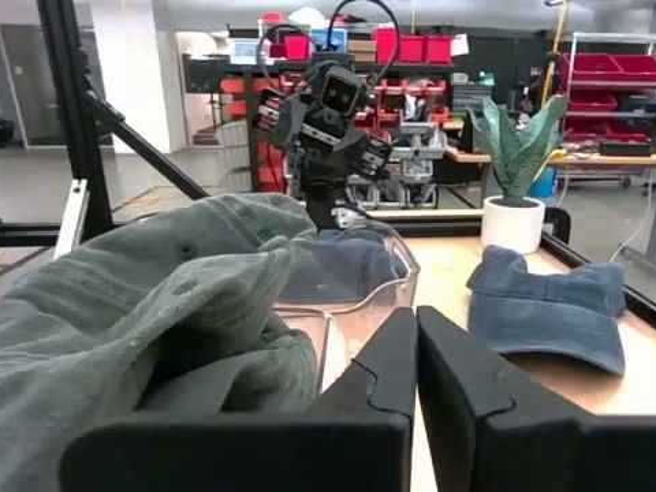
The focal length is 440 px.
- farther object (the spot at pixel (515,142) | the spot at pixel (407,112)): the spot at pixel (407,112)
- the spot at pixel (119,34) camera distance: 4.73 meters
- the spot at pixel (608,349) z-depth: 0.38 meters
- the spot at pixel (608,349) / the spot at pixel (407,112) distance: 1.99 meters
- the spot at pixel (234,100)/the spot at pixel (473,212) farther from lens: the spot at pixel (234,100)
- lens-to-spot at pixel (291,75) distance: 2.44 meters
